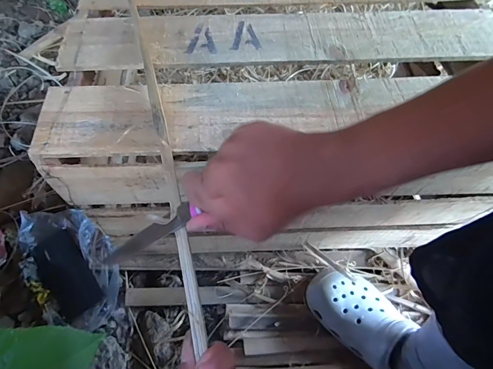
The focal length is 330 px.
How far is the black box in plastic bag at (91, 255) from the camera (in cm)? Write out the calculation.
Edge pixels: (22, 212), (116, 309)
Real size ≈ 26.3 cm
Size in pixels = √((116 - 22)² + (309 - 212)²) = 135 px
Depth = focal length · real size / size in pixels = 330 · 26.3 / 135 = 64.3 cm
